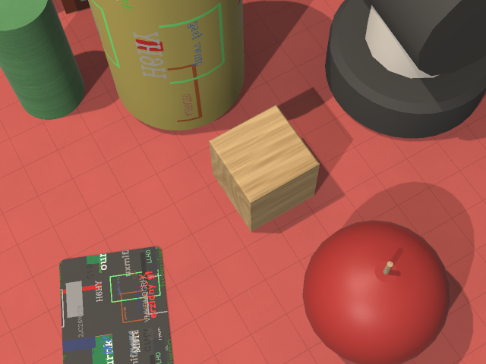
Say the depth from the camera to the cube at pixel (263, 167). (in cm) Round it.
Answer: 36 centimeters
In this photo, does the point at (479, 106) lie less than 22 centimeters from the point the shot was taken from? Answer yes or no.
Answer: no
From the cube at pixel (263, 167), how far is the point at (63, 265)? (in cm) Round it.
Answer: 12 centimeters
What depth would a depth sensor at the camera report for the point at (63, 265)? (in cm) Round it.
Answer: 38 centimeters
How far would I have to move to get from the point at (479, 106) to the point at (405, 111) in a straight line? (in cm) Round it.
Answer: 6 centimeters
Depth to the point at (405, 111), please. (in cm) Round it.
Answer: 38 centimeters
